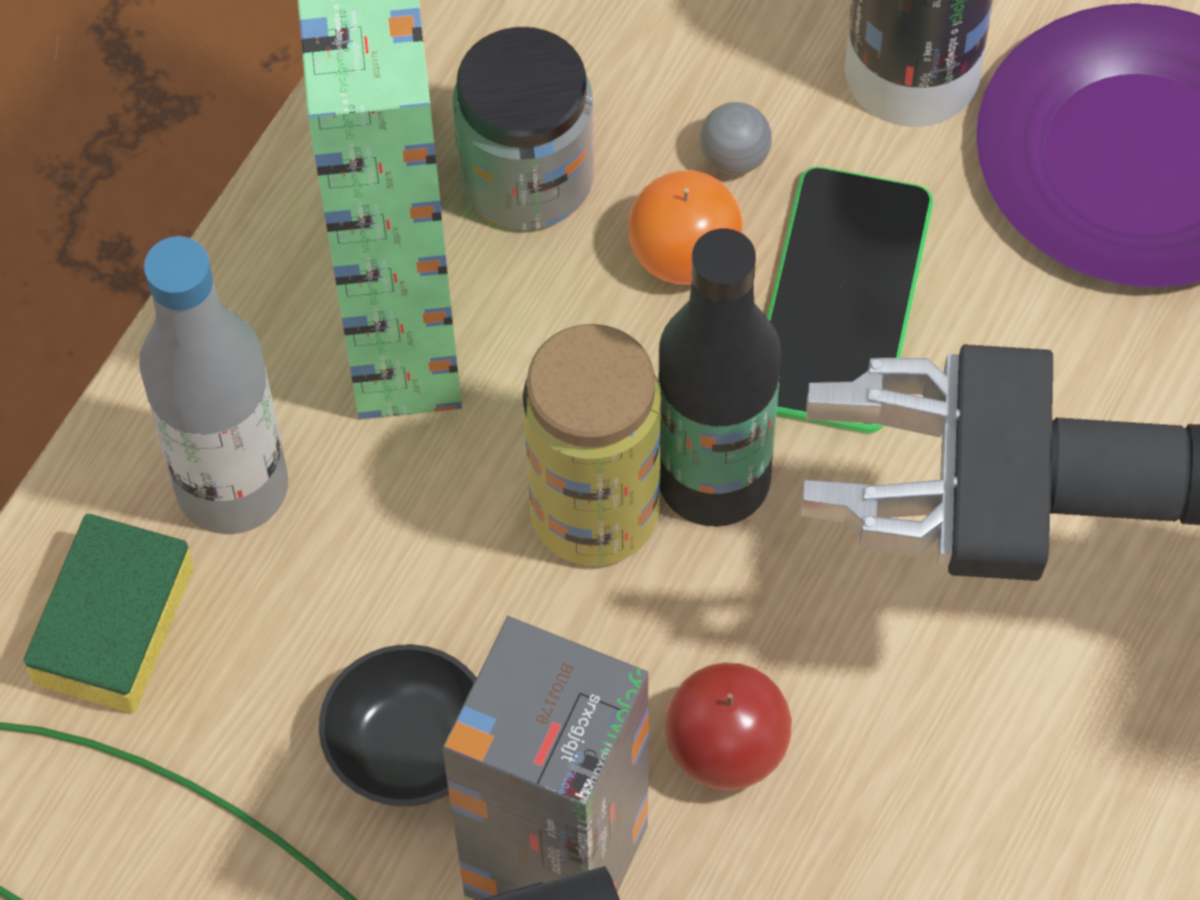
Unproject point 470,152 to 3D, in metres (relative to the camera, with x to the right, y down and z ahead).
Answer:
(-0.069, -0.158, 1.770)

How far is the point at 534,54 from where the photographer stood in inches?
69.22

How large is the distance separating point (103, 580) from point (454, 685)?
18.7 centimetres

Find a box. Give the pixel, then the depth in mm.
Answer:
(381, 201), 1577 mm

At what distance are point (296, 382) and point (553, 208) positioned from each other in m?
0.168

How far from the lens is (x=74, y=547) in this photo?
1.708 meters

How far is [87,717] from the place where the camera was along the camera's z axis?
169.9 cm

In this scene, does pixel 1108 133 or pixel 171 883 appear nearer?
pixel 171 883

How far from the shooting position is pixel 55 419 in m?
2.590

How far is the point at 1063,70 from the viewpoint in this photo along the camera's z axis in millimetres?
1856

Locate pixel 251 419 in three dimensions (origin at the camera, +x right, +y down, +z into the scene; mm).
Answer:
(-172, -15, 1650)

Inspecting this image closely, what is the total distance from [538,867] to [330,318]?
37.5cm

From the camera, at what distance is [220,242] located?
182.3cm

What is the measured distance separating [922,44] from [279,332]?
37.7 cm

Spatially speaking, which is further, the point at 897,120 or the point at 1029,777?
the point at 897,120

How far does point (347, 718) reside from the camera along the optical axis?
1.685 m

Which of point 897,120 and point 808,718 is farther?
point 897,120

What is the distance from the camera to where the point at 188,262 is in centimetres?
155.1

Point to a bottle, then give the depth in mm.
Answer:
[718, 388], 1612 mm
